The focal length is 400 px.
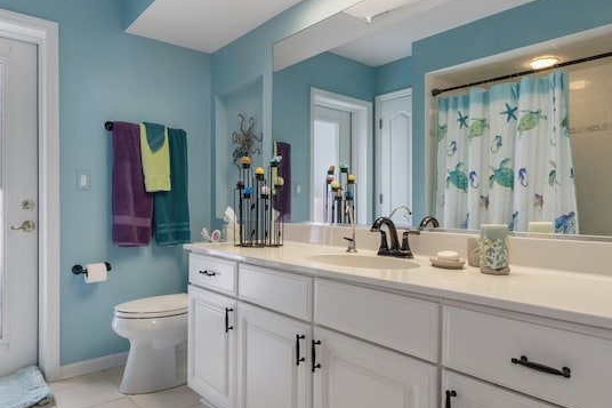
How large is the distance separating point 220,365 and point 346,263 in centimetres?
71

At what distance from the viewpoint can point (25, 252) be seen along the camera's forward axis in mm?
2247

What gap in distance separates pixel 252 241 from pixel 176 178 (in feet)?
2.90

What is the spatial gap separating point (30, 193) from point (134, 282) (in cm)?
81

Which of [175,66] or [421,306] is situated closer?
[421,306]

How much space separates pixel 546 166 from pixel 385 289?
74 cm

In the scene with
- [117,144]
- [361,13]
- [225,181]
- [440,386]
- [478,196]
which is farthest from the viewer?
[225,181]

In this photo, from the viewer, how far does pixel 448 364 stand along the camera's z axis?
98 cm

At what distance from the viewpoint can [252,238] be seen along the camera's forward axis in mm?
2151

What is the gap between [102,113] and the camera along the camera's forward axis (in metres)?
2.41

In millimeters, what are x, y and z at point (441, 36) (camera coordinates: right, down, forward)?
(543, -677, 1673)

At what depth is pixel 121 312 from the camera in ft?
6.72

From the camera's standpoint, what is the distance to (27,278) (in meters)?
2.25

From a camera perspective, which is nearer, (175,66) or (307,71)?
(307,71)

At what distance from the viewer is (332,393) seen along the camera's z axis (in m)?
1.25

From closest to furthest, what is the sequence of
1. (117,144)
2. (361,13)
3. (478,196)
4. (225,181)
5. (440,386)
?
(440,386) → (478,196) → (361,13) → (117,144) → (225,181)

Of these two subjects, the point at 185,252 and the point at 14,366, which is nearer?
the point at 14,366

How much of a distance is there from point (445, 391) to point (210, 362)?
114 centimetres

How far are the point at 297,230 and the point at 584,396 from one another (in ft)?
5.14

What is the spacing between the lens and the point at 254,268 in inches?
61.5

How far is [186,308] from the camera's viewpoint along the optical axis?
2.18 meters

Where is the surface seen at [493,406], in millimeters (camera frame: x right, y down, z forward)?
(415, 449, 896)

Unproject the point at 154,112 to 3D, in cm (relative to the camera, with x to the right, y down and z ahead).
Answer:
(-102, -61, 264)
